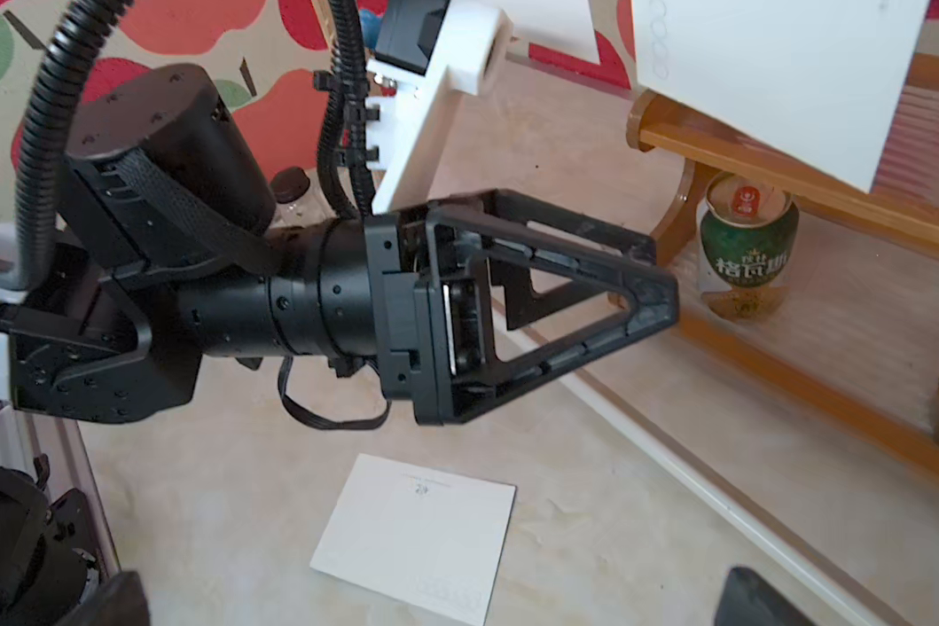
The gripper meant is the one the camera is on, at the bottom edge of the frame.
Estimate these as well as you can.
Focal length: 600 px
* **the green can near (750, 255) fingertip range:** 40 cm.
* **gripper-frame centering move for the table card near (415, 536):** Left by 1 cm, down by 29 cm.
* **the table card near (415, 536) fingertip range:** 39 cm.
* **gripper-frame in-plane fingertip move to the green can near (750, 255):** Right by 22 cm, down by 9 cm.
